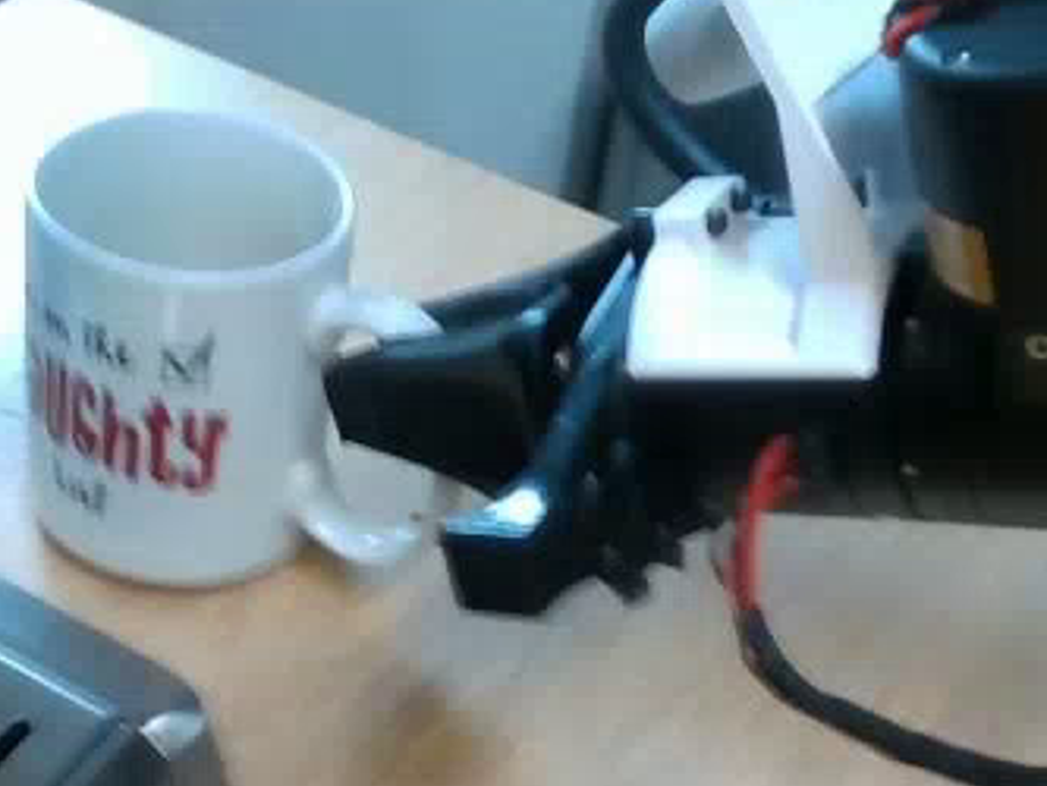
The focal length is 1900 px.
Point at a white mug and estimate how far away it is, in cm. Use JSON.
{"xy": [193, 306], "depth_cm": 44.1}
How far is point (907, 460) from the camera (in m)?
0.362
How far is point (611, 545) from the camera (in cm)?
38.2
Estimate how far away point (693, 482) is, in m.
0.395
